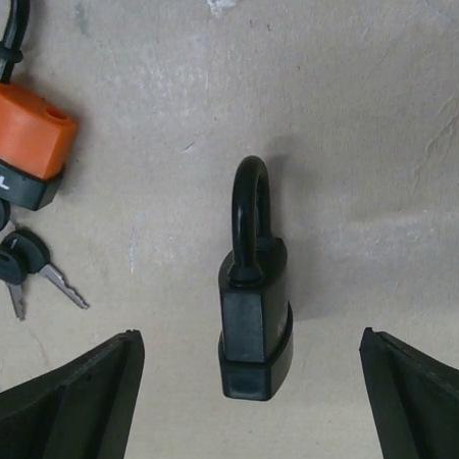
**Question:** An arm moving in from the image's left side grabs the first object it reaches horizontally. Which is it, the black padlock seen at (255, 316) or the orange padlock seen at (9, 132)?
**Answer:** The orange padlock

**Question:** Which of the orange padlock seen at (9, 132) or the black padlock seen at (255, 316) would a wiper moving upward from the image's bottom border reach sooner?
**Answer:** The black padlock

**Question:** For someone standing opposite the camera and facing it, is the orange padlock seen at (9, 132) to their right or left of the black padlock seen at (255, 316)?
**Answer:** Right

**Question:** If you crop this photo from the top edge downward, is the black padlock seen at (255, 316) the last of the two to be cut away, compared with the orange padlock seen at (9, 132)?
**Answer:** Yes

